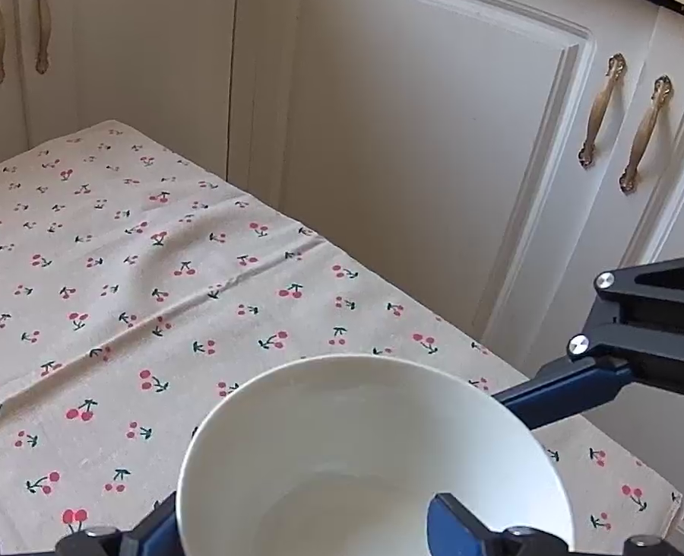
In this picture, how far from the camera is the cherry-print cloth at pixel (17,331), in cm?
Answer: Close to 30.7 centimetres.
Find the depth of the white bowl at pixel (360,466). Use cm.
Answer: Maybe 18.6 centimetres.
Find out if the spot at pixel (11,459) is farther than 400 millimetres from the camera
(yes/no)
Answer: no
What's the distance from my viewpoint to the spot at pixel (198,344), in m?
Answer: Maybe 0.316 metres.
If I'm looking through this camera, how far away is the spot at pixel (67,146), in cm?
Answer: About 49.5 centimetres from the camera.
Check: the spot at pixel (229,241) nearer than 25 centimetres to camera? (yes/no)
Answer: no
